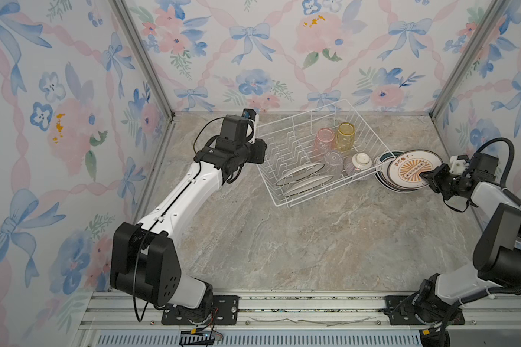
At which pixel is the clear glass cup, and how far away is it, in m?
(331, 164), 0.932 m
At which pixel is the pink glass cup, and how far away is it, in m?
(324, 146), 1.032 m
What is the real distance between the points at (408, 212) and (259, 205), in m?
0.51
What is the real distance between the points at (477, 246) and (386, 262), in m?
0.38
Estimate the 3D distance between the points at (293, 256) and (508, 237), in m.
0.56
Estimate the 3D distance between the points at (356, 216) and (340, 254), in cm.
14.1
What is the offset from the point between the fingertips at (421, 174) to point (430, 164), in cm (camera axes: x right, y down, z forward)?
3.5, -3.5, 0.9
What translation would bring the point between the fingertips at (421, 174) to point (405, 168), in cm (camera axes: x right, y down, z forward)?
-3.5, -1.7, 4.6
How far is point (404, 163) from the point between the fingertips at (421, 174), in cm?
8.0
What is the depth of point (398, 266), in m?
0.83
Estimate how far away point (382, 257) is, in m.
0.85
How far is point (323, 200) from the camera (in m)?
0.97
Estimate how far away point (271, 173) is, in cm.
102.0
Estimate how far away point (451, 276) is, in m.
0.61
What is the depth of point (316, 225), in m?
0.91
